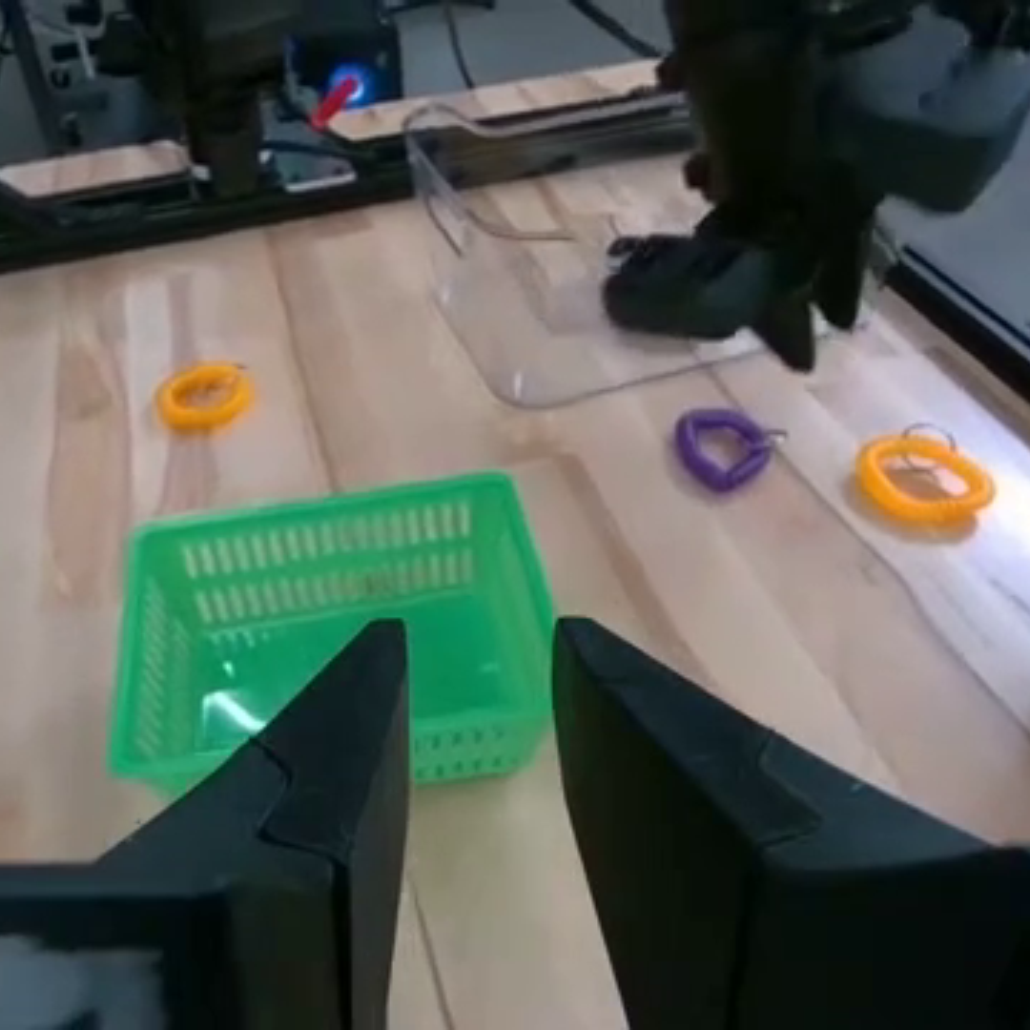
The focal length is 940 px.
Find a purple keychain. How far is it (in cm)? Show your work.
Pixel: (722, 476)
Edge pixels: (676, 450), (771, 450)
Size in the image = 771 - 676 = 95 px
Actual size ≈ 4.5 cm
Depth = focal length * actual size / size in the image = 940 * 4.5 / 95 = 44.5 cm
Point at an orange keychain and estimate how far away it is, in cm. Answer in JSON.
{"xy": [914, 510], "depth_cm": 41.3}
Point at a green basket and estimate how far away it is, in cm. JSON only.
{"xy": [264, 582], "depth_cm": 38.7}
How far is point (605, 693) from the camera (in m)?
0.087
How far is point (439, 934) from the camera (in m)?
0.302
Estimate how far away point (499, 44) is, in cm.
332.1
